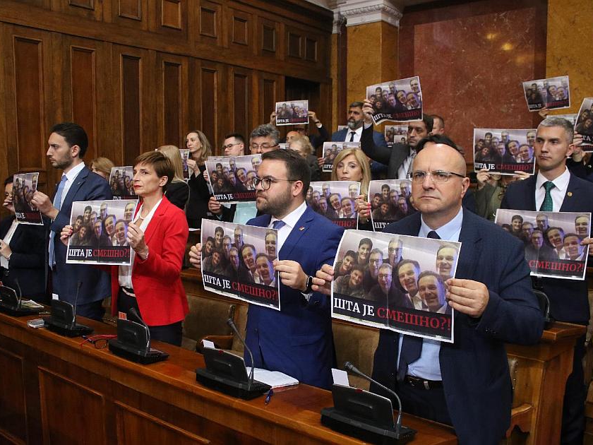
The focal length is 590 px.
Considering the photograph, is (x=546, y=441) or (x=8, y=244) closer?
(x=546, y=441)

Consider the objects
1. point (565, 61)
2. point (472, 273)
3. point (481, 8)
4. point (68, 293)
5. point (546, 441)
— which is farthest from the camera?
point (481, 8)

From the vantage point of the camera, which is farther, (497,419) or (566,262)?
(566,262)

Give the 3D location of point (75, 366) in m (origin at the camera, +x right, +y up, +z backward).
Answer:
(-0.99, -0.64, -2.64)

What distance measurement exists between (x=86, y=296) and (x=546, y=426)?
2.46 meters

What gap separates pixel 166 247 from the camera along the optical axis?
2.80 m

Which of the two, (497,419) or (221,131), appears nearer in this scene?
(497,419)

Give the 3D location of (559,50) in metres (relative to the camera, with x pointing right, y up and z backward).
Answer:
(3.16, 2.07, -7.05)

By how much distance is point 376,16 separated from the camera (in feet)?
28.4

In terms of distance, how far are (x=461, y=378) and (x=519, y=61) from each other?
7.20 meters

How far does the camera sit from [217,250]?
7.56 feet

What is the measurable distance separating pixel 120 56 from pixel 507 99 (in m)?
5.14

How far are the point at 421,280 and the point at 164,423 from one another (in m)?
1.15

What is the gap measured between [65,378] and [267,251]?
1282 mm

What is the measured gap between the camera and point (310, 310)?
2.30 meters

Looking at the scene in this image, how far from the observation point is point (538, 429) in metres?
2.59

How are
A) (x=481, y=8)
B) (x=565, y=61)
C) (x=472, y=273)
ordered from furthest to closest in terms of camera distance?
(x=481, y=8), (x=565, y=61), (x=472, y=273)

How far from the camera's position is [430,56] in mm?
8823

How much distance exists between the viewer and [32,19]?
5.44 metres

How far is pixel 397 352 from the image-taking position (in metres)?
1.92

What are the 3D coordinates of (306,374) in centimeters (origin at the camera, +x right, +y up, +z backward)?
(4, -60, -232)

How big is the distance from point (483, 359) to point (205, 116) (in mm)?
6042

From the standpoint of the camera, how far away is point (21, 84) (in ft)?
17.8
